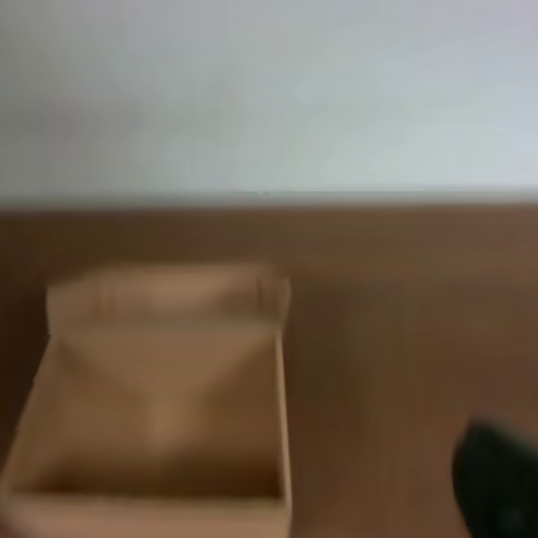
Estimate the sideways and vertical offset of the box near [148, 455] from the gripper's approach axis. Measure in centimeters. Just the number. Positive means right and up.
[-7.3, -27.1]
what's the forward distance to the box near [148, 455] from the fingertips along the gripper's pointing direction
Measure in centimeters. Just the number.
25.0
